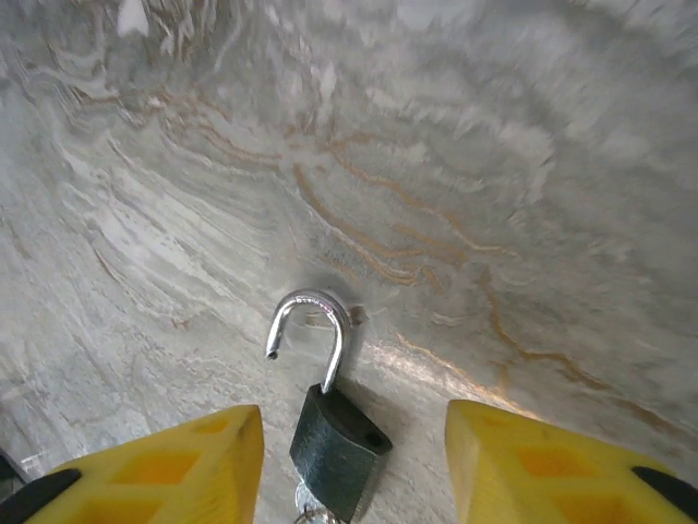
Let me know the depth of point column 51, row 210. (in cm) 23.0 cm.
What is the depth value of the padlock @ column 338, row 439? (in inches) 4.9 in.
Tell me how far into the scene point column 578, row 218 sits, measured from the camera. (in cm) 9.5 cm.
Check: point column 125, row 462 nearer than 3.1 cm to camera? No.
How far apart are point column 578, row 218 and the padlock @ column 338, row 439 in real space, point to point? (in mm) 87 mm.
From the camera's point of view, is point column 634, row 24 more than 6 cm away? Yes.
